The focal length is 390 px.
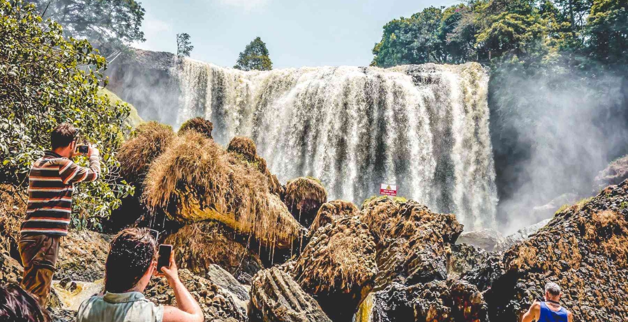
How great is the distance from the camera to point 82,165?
394 cm

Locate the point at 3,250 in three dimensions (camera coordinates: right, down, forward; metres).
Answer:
(-3.33, 0.97, 4.18)

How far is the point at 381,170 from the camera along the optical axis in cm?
1892

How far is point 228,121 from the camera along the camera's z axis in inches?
804

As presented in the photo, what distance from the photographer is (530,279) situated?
4.30 meters

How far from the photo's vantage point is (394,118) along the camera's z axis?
1916cm

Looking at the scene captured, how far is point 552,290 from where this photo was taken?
341cm

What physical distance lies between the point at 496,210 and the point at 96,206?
60.2 feet

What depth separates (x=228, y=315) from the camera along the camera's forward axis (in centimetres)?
341

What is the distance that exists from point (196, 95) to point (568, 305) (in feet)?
65.0

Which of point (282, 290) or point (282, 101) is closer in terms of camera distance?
point (282, 290)

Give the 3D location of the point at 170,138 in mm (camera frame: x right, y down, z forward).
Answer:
(-2550, -405, 6914)

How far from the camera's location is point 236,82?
21.1m

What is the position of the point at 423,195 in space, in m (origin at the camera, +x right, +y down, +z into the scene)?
(5.12, 1.59, 18.17)

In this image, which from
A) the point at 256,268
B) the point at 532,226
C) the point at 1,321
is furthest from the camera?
the point at 532,226

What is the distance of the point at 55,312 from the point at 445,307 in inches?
144

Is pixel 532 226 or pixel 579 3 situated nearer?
pixel 532 226

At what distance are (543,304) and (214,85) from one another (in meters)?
19.7

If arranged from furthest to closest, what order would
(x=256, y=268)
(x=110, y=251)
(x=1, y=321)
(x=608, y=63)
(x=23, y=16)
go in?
1. (x=608, y=63)
2. (x=256, y=268)
3. (x=23, y=16)
4. (x=110, y=251)
5. (x=1, y=321)

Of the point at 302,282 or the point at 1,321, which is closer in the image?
the point at 1,321

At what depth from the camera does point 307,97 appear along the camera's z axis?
19391 mm

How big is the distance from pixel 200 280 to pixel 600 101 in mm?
19790

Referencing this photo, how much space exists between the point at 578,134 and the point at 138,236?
21216 mm
